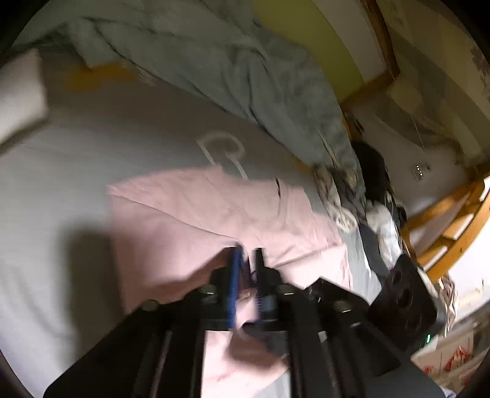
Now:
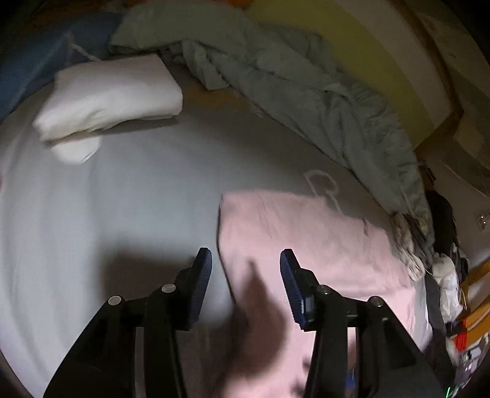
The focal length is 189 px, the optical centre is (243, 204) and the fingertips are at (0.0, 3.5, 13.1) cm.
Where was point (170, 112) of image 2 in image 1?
[34, 118]
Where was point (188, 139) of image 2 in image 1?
[56, 140]
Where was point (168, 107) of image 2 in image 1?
[29, 115]
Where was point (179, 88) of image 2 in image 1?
[38, 89]
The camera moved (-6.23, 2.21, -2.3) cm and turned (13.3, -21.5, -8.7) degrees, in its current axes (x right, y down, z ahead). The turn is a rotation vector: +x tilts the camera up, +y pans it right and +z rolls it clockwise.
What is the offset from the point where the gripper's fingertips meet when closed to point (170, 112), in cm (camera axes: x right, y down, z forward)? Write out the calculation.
Match in image 1: (34, 118)
Lens distortion: too large to triangulate
Depth by eye ≈ 19.5 cm
Right of the camera ≈ -8.9 cm
Down from the camera ≈ -11.0 cm
From the fingertips = (right, down, depth) − fingertips = (-8.9, -11.0, 19.5) − (0.0, 3.5, 13.1) = (-8.9, -14.5, 6.4) cm
Between the fingers? no
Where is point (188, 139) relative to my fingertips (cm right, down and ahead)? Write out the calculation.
Match in image 1: (56, 140)
Lens distortion: too large to triangulate
Depth by eye ≈ 22.1 cm
Right of the camera ≈ -7.0 cm
Down from the camera ≈ -8.2 cm
From the fingertips = (right, down, depth) − fingertips = (-7.0, -8.2, 22.1) − (0.0, 3.5, 13.1) = (-7.0, -11.7, 9.0) cm
Between the fingers? no
